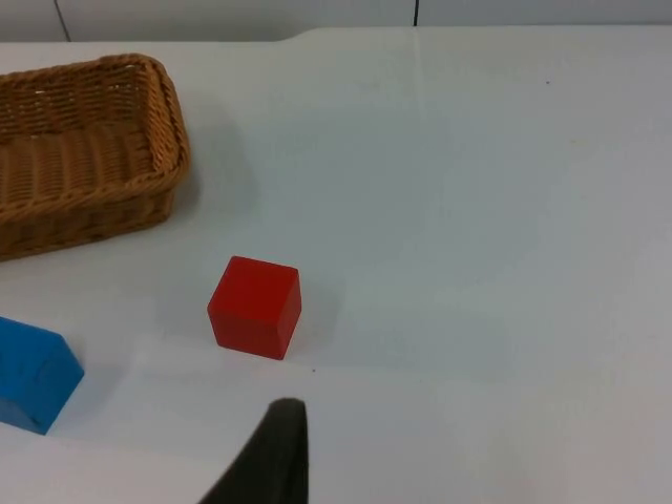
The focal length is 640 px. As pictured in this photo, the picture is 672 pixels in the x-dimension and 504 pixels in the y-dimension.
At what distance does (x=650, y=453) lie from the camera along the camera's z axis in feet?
1.337

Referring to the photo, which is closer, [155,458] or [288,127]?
[155,458]

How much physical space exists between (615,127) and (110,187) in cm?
46.1

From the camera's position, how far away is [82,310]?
0.480 metres

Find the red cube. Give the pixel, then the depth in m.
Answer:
(254, 307), 0.421 m

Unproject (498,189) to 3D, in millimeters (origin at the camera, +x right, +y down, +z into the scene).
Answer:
(143, -71, 562)

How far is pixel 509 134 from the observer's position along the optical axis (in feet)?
1.998

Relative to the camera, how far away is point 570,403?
1.410 feet

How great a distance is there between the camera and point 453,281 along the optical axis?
0.496m

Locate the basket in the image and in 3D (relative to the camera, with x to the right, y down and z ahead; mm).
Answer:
[85,152], at (-221, -105, 572)

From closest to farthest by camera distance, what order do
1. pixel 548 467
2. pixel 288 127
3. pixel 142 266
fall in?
pixel 548 467
pixel 142 266
pixel 288 127

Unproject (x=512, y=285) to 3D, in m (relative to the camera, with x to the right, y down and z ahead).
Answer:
(0.137, 0.011, 0.494)

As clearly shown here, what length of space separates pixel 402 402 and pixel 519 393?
79mm

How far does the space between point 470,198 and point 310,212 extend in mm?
140

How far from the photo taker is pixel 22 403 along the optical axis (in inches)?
15.13

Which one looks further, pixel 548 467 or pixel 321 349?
pixel 321 349

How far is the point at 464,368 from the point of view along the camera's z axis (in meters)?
0.448

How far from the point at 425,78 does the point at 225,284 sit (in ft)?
1.174

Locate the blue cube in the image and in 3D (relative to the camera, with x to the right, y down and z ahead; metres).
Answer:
(32, 372), at (-0.183, 0.061, 0.390)

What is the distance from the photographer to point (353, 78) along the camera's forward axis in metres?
0.670
